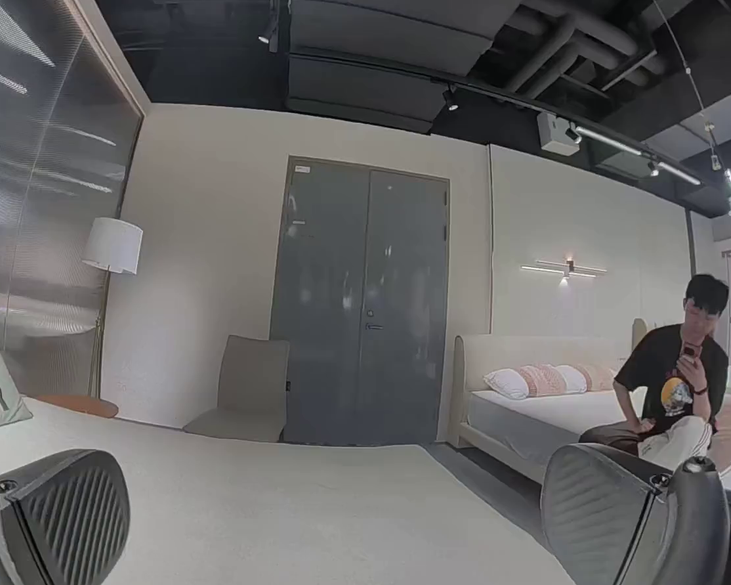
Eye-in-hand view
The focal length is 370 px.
Checking: how far is point (163,473) from my camera right now?
Roughly 2.8 feet.

please estimate depth for point (163,164)
Roughly 8.9 feet.

For this image, is point (584,390) less than 20 feet away from the camera?
Yes.

Is the separation between point (184,311) and the camera under 20 feet?
Yes.

Camera distance of point (108,303)?
Roughly 8.2 feet.

Along the viewing direction, how far away is point (605,52)?
Roughly 8.5 feet.

Along the viewing direction, how far away is point (180,227)?
Roughly 8.9 feet.

How far is point (180,227) to point (584,390)?
Roughly 11.5 feet.

